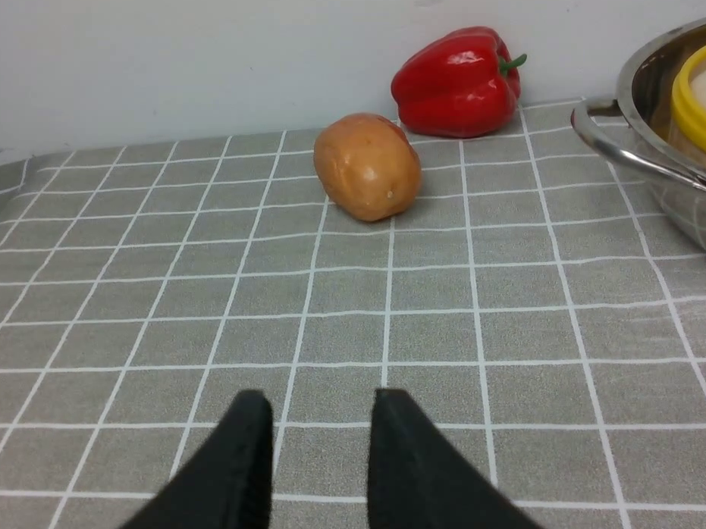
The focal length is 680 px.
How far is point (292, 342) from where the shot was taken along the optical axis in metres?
0.362

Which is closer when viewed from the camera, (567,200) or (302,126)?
(567,200)

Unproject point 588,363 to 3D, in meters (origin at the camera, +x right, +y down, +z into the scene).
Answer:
(0.110, 0.047, 0.332)

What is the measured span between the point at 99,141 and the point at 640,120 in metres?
0.436

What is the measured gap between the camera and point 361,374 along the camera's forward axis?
0.340 meters

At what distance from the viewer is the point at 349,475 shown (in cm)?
29.4

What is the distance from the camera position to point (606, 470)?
0.939ft

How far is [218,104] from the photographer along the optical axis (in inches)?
22.31

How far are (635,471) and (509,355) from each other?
7.8 centimetres

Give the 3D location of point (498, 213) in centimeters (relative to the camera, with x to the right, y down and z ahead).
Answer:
(9.1, -3.2, 43.6)

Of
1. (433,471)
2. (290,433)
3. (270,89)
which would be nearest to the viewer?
(433,471)

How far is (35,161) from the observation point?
57.8cm

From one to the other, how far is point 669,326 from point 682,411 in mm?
53

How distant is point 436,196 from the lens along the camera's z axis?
18.08 inches

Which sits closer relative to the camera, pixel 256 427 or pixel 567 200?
pixel 256 427

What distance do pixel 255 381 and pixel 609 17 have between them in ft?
1.238

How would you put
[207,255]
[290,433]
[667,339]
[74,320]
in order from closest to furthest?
[290,433], [667,339], [74,320], [207,255]

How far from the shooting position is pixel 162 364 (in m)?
0.360

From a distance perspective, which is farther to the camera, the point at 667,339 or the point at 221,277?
the point at 221,277

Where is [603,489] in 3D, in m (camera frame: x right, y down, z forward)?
(0.099, 0.089, 0.280)

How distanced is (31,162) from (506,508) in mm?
589

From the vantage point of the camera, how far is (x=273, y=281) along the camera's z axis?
406mm

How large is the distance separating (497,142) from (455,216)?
98 millimetres
